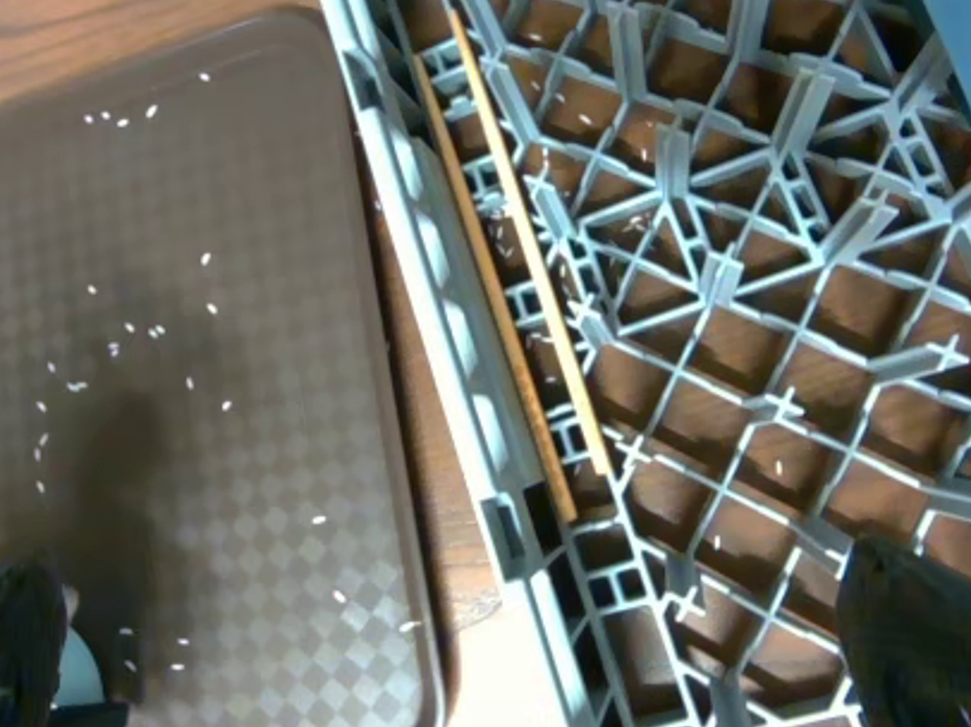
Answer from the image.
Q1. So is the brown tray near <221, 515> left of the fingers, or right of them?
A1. left

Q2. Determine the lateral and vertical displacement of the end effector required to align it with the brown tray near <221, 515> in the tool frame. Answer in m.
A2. 0.120 m to the left and 0.193 m down

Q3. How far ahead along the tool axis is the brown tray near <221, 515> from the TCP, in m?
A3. 0.259 m

